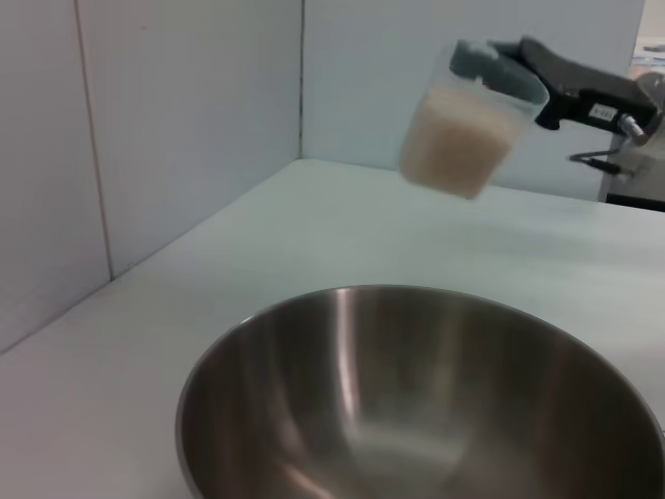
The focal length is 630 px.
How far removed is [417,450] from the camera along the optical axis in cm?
38.5

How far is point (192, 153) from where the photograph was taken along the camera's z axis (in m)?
0.642

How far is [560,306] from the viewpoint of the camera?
552 mm

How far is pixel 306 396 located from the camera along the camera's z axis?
1.270ft

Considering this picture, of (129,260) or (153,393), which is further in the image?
(129,260)

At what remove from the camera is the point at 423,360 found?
404 mm

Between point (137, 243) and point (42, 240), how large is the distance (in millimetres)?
116

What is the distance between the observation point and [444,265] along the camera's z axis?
61.3 centimetres

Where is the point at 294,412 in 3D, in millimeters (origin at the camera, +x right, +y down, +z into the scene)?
(-19, 96, 380)

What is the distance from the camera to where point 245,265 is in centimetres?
60.3

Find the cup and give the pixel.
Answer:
(468, 130)

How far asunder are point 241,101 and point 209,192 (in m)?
0.111

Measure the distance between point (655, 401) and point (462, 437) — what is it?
15.2cm

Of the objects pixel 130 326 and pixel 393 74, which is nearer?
pixel 130 326

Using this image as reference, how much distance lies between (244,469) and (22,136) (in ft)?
0.913

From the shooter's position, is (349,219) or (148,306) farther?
(349,219)

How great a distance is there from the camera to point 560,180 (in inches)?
30.94

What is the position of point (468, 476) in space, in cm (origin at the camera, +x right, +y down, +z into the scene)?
(8.2, 13.0, 36.8)
